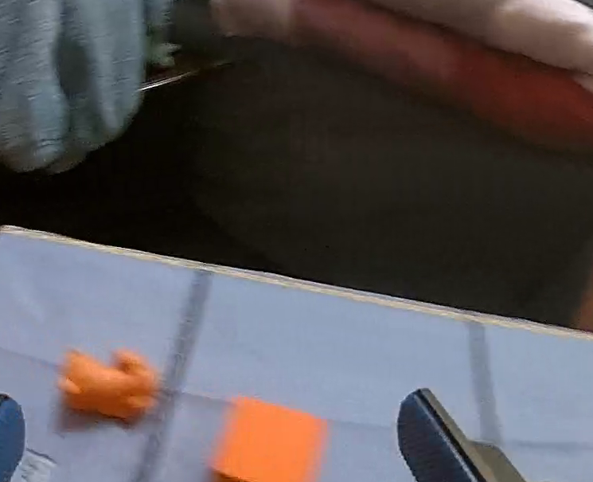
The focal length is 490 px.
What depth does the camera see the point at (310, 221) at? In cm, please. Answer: 70.4 cm
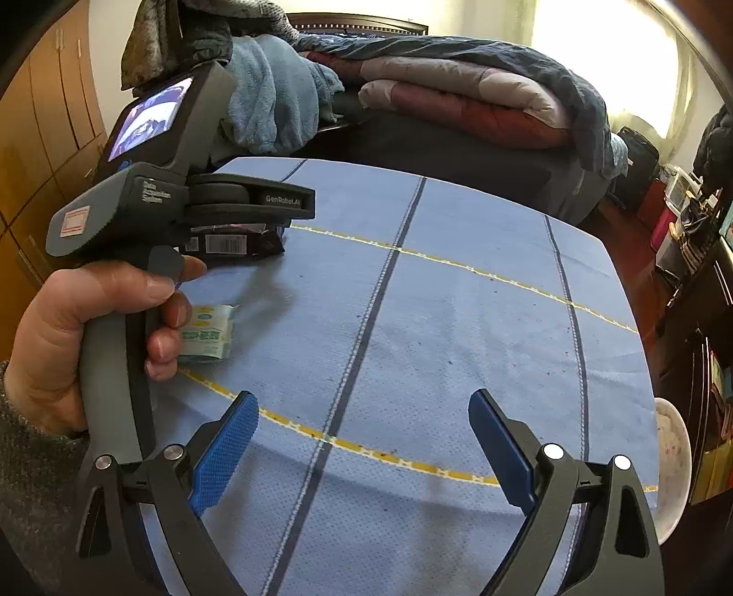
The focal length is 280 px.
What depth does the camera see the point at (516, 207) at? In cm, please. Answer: 29.2 cm
